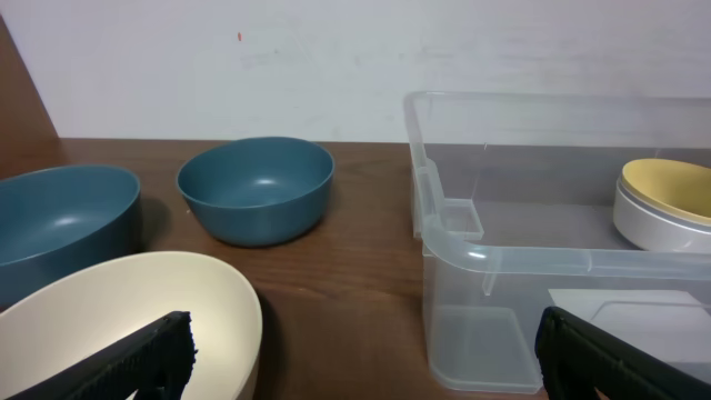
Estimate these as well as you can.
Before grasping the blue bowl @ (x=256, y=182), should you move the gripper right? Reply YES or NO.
NO.
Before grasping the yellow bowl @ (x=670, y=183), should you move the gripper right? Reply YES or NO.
YES.
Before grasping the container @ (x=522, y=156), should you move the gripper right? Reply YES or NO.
YES.
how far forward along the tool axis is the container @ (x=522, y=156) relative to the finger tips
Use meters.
0.318 m.
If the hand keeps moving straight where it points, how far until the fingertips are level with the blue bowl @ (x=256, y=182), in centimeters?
36.0 cm.
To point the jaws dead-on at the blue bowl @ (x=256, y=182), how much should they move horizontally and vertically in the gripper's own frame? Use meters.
0.133 m left, 0.113 m down.
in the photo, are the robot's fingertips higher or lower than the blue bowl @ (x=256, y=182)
Lower.
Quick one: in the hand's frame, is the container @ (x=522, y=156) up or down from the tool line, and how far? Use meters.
0.062 m down.
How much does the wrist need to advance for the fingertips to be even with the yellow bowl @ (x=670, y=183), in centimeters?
25.3 cm.
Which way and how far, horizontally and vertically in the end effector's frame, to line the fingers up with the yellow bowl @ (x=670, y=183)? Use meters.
0.308 m right, 0.067 m down.
